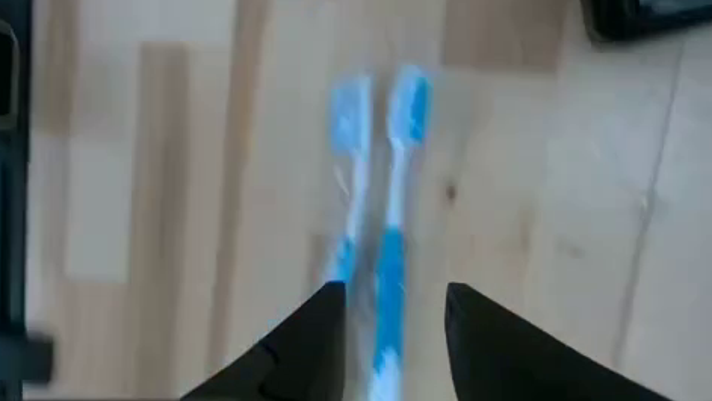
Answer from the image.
- Please tell me the depth of pixel (38,109) as seen from the camera. Answer in inches. A rough figure will do. Leave out the unit.
= 9
- depth from camera for pixel (191,303)
Answer in inches. A rough figure will do. Leave out the unit.
= 9
- Tell me how far into the scene pixel (554,348) sits, measured from the camera. Answer in inches. A rough figure will do. Leave out the unit.
= 3
- From pixel (614,333), how far is pixel (203,197)? Answer in inches. A rough figure will do. Leave out the unit.
= 7
- How far away does pixel (614,333) sit from the point where this was shot? Answer in inches. A rough figure will do. Leave out the unit.
= 8
- If I drew a straight line from pixel (554,348) to pixel (427,350), how long would it be? Answer in inches. A rough figure will do. Leave out the unit.
= 6
- how far pixel (38,109) from pixel (653,312)
Answer in inches. A rough figure will do. Leave out the unit.
= 11
- How far from the camera would you say pixel (203,197) is? Answer in inches. A rough figure will do. Leave out the unit.
= 9
